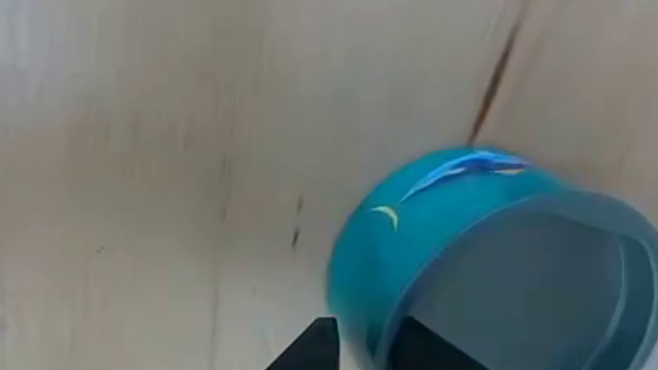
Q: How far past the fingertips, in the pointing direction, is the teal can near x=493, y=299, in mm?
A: 23 millimetres
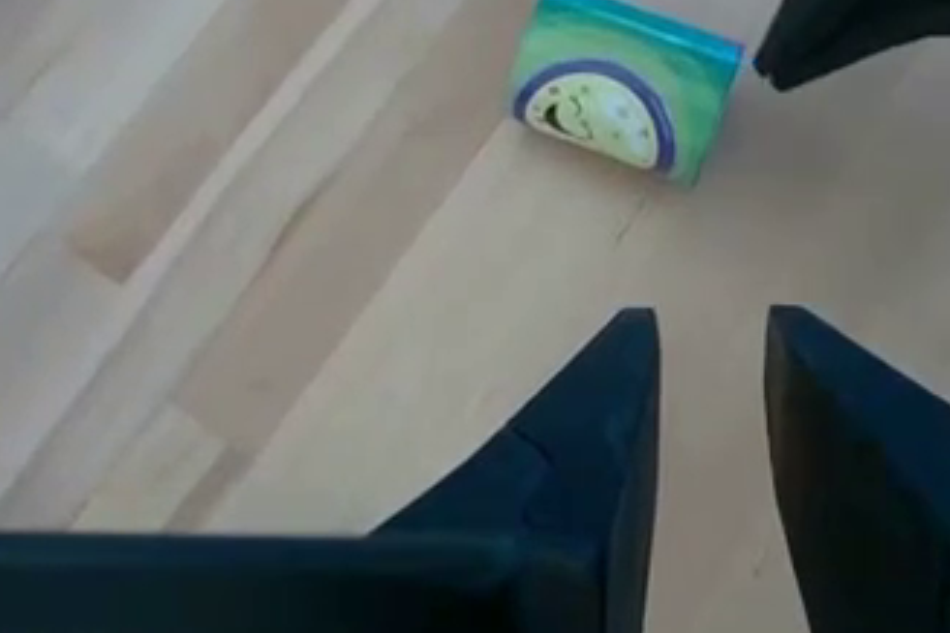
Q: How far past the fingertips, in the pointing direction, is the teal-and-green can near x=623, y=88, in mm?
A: 268 millimetres
